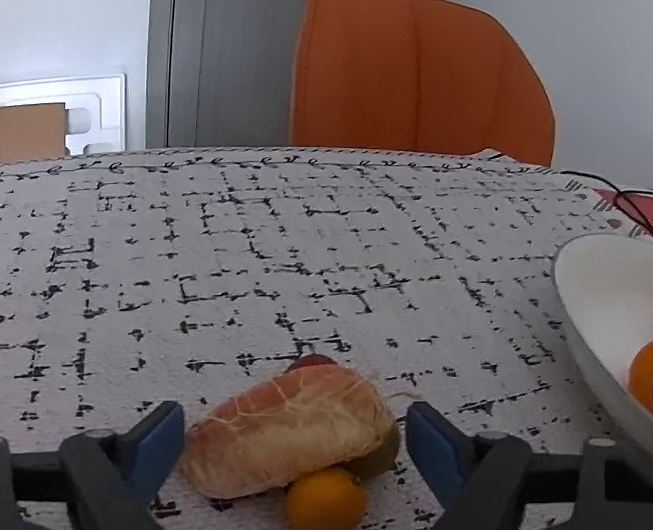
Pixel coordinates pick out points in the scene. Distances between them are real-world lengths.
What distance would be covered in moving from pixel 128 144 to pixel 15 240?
4.525 feet

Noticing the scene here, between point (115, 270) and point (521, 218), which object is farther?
point (521, 218)

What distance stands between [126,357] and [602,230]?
1.266 ft

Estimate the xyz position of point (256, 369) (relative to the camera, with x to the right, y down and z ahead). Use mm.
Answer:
(-28, 42, 196)

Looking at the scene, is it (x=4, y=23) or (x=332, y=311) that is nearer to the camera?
(x=332, y=311)

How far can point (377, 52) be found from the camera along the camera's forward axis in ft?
2.120

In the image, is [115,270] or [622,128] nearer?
[115,270]

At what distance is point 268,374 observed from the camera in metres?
0.196

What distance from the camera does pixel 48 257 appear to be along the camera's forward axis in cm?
23.7

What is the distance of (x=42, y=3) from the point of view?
115.4 centimetres

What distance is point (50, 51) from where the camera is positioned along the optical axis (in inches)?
49.01

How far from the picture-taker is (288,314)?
9.03 inches

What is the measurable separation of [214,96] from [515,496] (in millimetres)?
1592

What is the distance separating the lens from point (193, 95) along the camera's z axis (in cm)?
148.0

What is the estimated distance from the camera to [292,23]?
146.3 cm

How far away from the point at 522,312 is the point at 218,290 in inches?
6.45

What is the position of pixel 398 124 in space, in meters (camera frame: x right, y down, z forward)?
(0.106, -0.203, 0.703)

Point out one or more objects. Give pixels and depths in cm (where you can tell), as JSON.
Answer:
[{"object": "peeled pomelo segment", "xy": [290, 439], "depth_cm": 14.3}, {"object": "red fruit", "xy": [312, 362]}, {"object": "small orange", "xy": [326, 503], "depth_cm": 13.6}, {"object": "orange chair", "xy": [417, 72], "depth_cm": 71.2}, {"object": "brown kiwi", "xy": [386, 449], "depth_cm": 15.5}]
